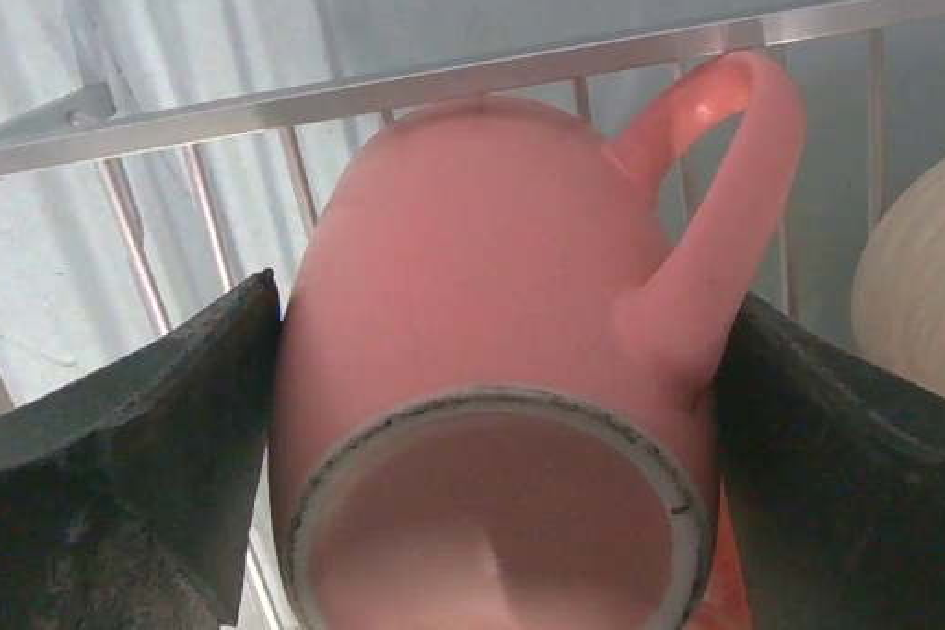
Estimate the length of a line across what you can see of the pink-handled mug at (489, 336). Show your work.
True size ≈ 6.4 cm
Endpoints: (293, 293), (710, 385)
Size in pixels = √((710 - 293)² + (385 - 293)²) = 427 px
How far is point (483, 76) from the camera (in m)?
0.163
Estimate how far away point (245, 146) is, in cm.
23.8
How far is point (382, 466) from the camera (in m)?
0.095
